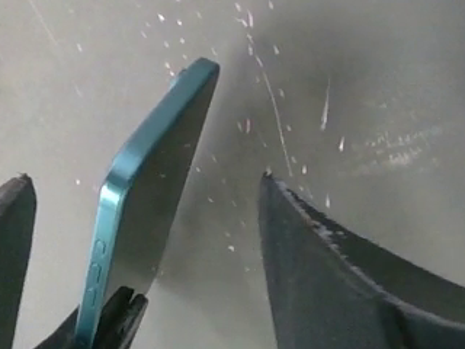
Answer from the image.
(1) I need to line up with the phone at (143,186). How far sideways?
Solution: 0.2 centimeters to the left
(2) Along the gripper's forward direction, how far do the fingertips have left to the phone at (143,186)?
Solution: 1.5 centimeters
